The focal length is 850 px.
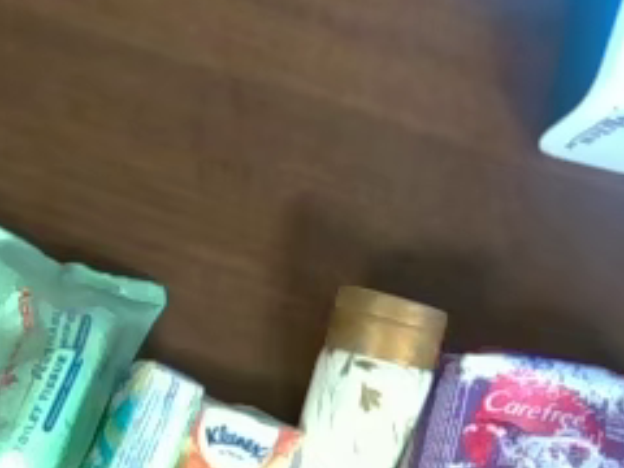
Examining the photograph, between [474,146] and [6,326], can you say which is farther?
[474,146]

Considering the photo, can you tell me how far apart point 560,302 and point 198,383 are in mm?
187

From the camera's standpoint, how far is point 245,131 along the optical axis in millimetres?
393

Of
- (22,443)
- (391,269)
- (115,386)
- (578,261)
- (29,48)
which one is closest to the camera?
(22,443)

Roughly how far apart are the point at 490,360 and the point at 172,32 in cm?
20.1

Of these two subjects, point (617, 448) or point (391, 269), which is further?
point (391, 269)

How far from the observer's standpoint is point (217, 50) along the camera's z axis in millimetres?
395

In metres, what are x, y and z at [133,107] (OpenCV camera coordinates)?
(-0.081, -0.057, 0.381)

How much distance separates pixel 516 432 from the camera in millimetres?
347

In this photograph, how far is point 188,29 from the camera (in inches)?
15.46

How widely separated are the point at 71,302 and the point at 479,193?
0.20 metres

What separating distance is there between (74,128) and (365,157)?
0.444ft

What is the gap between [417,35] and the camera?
0.42 metres

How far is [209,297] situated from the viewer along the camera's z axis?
0.38 meters

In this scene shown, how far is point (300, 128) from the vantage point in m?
0.40

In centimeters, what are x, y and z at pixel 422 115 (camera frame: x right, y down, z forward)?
(5.0, -5.5, 41.8)

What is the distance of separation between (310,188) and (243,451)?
0.12 meters

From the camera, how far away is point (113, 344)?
1.109ft

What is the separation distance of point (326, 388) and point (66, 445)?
0.11m

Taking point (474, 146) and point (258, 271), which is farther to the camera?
point (474, 146)

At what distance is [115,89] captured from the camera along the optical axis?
1.245 feet

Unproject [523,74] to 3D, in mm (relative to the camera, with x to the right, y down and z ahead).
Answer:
(101, -77, 435)

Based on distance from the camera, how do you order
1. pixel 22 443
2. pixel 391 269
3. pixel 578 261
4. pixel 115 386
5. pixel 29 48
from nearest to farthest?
pixel 22 443 → pixel 115 386 → pixel 29 48 → pixel 391 269 → pixel 578 261
